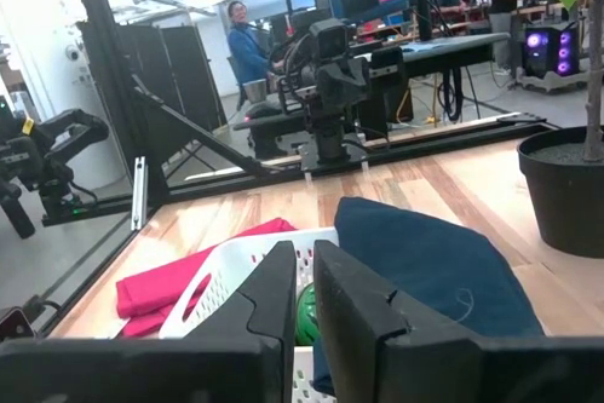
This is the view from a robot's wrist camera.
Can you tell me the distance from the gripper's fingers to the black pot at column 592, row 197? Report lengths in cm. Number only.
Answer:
36.0
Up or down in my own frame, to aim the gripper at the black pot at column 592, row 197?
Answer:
down
